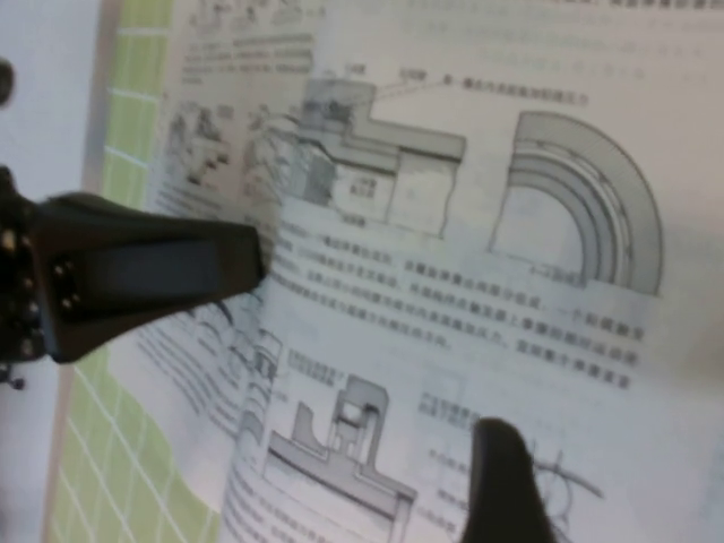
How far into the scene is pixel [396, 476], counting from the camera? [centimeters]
approx. 17.5 cm
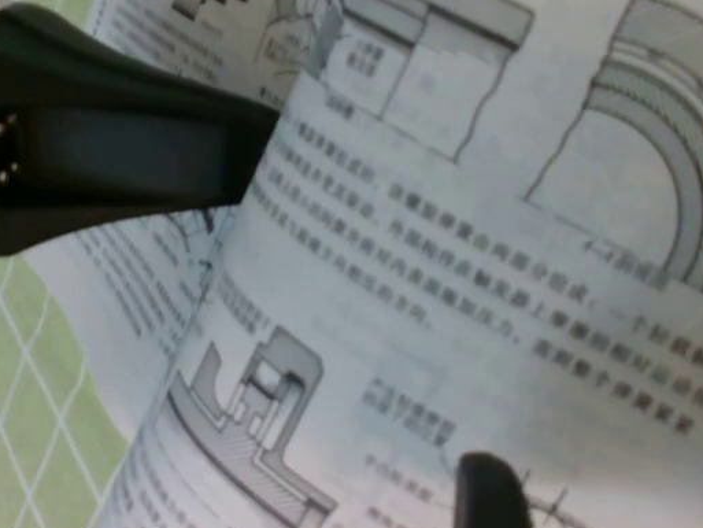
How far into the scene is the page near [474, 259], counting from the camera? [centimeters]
approx. 15.2 cm
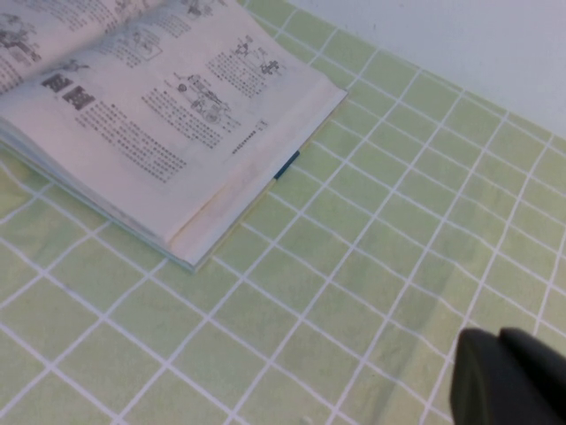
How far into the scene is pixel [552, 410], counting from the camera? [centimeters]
approx. 8.8 cm
